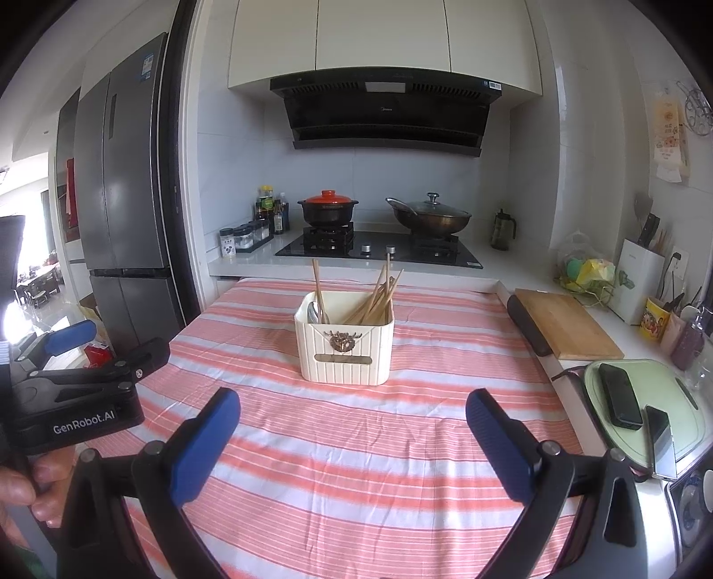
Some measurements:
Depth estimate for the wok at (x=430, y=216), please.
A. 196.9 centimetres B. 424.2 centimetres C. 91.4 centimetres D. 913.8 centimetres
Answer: C. 91.4 centimetres
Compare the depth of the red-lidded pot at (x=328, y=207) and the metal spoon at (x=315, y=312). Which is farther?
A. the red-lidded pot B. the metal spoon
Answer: A. the red-lidded pot
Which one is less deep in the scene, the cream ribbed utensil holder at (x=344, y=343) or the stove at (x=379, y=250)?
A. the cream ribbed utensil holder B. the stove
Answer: A. the cream ribbed utensil holder
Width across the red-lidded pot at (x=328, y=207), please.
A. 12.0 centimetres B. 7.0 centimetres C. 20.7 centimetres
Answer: C. 20.7 centimetres
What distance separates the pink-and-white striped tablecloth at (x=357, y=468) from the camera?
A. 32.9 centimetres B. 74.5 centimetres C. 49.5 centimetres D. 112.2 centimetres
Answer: A. 32.9 centimetres
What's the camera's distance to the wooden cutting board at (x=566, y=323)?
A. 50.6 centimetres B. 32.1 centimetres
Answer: A. 50.6 centimetres
